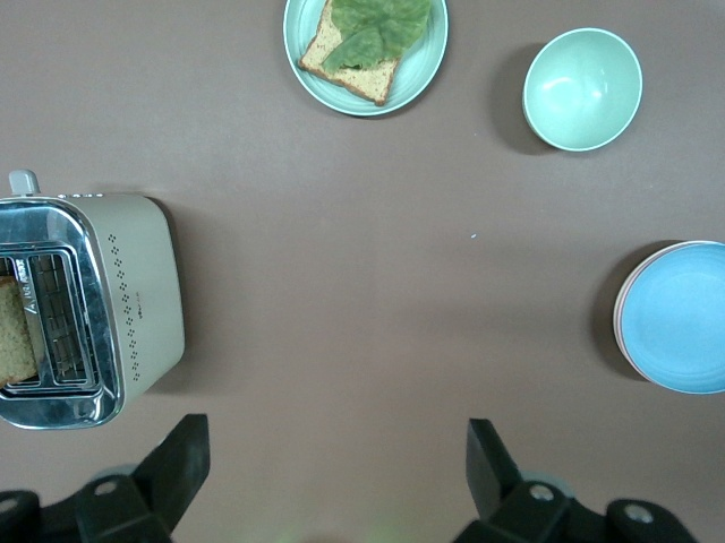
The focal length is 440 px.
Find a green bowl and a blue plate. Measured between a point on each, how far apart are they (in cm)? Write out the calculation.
Green bowl: pixel (582, 85), depth ≈ 53.5 cm
Blue plate: pixel (671, 302), depth ≈ 58.6 cm
Gap in the image plane ≈ 30.6 cm
Depth gap = 58.6 - 53.5 = 5.1 cm
Total distance = √(gap in the image plane² + depth gap²) = √(30.6² + 5.1²) = 31.0 cm
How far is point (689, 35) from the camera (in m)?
0.534
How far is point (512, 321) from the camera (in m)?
0.613
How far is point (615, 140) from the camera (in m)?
0.560
